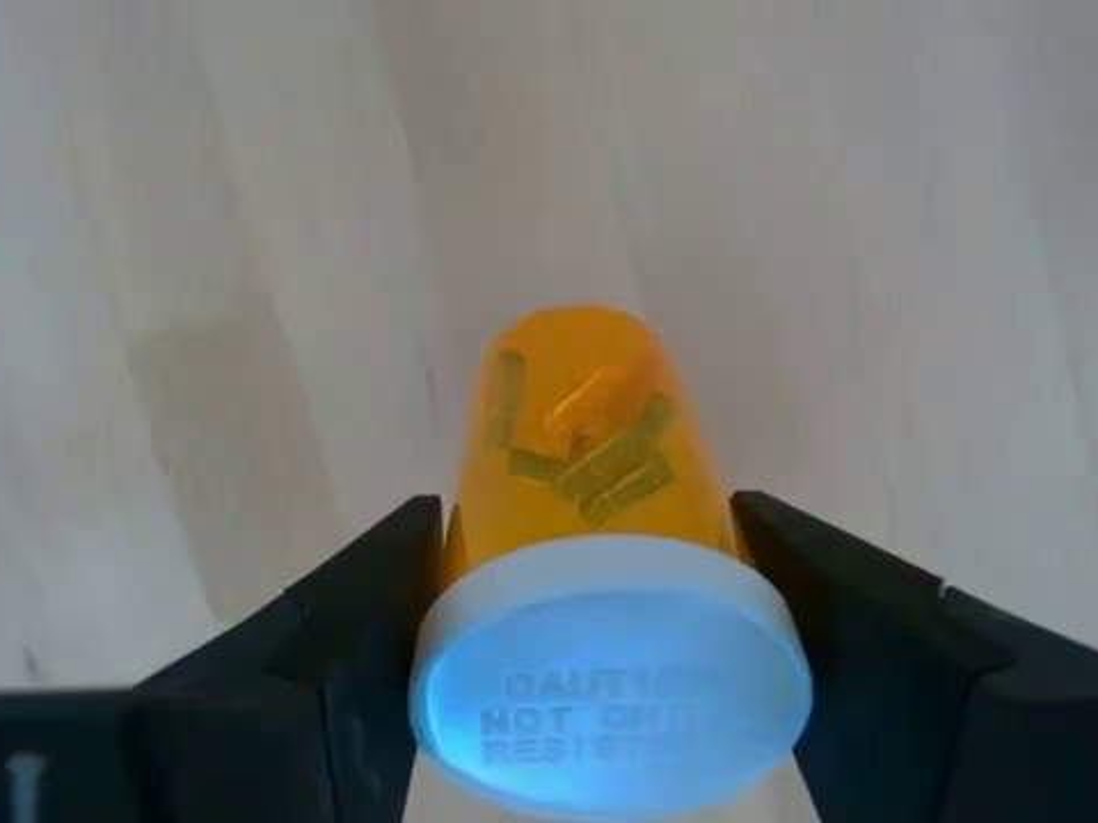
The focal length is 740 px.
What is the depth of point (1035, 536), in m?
0.182
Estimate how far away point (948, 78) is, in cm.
17.4
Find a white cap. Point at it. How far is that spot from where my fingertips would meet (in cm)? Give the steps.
Where the fingertips would meet: pixel (587, 532), depth ≈ 10.9 cm
White cap: pixel (611, 686), depth ≈ 7.6 cm
Forward = object depth − fingertip depth = 7.6 − 10.9 = -3.3 cm
Right of the fingertips ≈ -0.1 cm
Down from the fingertips ≈ 1.0 cm
Straight-line distance = √(forward² + right² + down²) = √((-3.3)² + (-0.1)² + 1.0²) = 3.4 cm
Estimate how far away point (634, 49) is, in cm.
18.4
